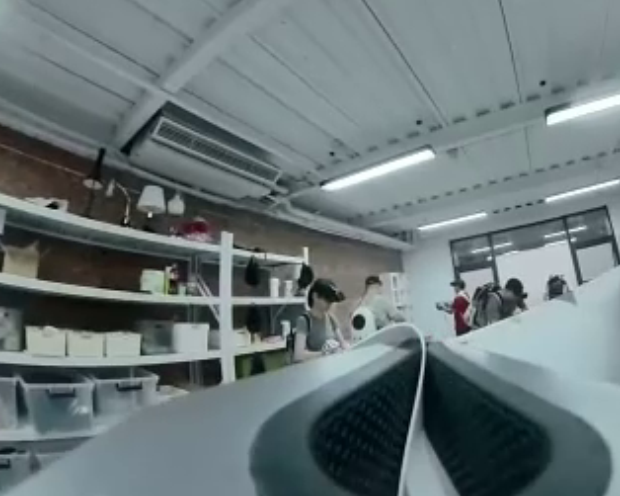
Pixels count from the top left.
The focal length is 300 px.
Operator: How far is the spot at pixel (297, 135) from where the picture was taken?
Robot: approximately 280 centimeters
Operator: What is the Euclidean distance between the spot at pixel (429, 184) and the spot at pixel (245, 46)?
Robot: approximately 304 centimeters
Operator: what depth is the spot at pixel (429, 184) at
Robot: approximately 387 centimeters
